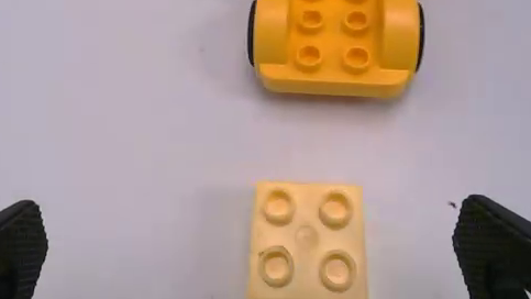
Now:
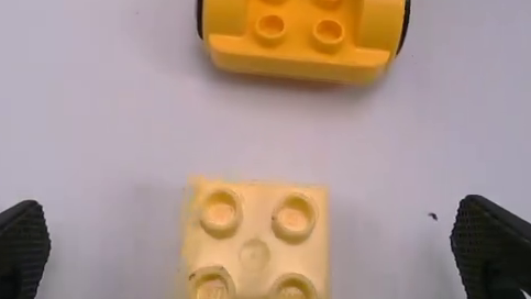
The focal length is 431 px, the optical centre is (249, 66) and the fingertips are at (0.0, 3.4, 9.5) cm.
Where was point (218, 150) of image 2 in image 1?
[271, 156]
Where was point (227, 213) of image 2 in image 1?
[283, 206]
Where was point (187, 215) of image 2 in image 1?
[253, 208]
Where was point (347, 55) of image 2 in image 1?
[374, 75]
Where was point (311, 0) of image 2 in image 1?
[341, 30]
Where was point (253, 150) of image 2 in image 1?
[300, 155]
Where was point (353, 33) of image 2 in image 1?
[377, 57]
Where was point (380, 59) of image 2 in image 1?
[402, 77]
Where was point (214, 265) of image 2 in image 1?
[277, 245]
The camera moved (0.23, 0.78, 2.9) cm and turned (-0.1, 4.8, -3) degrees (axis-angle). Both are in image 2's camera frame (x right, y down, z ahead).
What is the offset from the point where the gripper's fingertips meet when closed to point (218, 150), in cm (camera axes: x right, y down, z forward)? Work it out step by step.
Match in image 1: (271, 156)
Lens distortion: small
Corrected for the turn = (271, 156) rotated by (0.1, -4.8, 3) degrees = (230, 155)
Shift in x = 230 - 218 = 12 px
Pixels from centre = 230 - 249 = -19 px
Depth = (focal length × move right - pixels from centre × move ahead) / shift = (431 × 0.23 - (-19) × 2.9) / 12 = (99.13 - (-55.1)) / 12 = 154.23 / 12 = 12.9 cm
Right of the camera = (x - centre x) × depth / focal length = (218 - 249) × 12.9 / 431 = -0.9 cm
Down from the camera = (y - centre y) × depth / focal length = (150 - 66) × 12.9 / 431 = 2.5 cm
Offset = (right, down, depth) - fingertips = (-0.9, 2.5, 12.9) - (0.0, 3.4, 9.5) = (-0.9, -0.9, 3.4) cm
Would the fingertips close on that exact spot? no
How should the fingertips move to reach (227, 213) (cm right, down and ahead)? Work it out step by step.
Match in image 1: (283, 206)
Lens distortion: small
Corrected for the turn = (283, 206) rotated by (0.1, -4.8, 3) degrees = (240, 205)
Shift in x = 240 - 227 = 13 px
Pixels from centre = 240 - 249 = -9 px
Depth = (focal length × move right - pixels from centre × move ahead) / shift = (431 × 0.23 - (-9) × 2.9) / 13 = (99.13 - (-26.1)) / 13 = 125.23 / 13 = 9.6 cm
Right of the camera = (x - centre x) × depth / focal length = (227 - 249) × 9.6 / 431 = -0.5 cm
Down from the camera = (y - centre y) × depth / focal length = (213 - 66) × 9.6 / 431 = 3.3 cm
Offset = (right, down, depth) - fingertips = (-0.5, 3.3, 9.6) - (0.0, 3.4, 9.5) = (-0.5, -0.1, 0.1) cm
Would the fingertips close on that exact spot? yes
